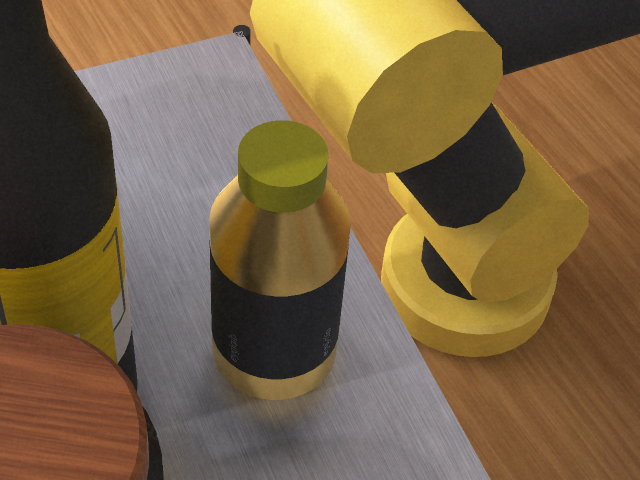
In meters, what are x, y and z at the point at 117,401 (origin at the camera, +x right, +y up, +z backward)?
(-0.056, -0.044, -0.351)

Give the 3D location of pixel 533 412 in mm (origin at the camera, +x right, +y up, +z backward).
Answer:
(141, -114, -847)

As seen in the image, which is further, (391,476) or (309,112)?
(309,112)

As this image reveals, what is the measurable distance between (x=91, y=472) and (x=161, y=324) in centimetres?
18.2

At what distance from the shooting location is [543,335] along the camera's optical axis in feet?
2.910

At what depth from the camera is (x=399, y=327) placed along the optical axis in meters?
0.522

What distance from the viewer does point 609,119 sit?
1.023 m

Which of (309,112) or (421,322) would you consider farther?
(309,112)

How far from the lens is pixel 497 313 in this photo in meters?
0.853

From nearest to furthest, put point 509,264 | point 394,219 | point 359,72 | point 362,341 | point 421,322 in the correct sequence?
point 362,341
point 359,72
point 509,264
point 421,322
point 394,219

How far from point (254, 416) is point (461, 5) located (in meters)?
0.258

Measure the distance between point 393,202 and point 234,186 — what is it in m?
0.525

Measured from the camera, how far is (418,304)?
854 millimetres

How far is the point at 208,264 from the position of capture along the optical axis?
1.763 feet

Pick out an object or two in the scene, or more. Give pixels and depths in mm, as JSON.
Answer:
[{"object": "bottle", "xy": [278, 264], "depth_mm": 434}]

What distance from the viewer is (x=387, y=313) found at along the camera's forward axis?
526mm

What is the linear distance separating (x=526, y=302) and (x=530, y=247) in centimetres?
7.0

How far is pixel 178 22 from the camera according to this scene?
1067mm
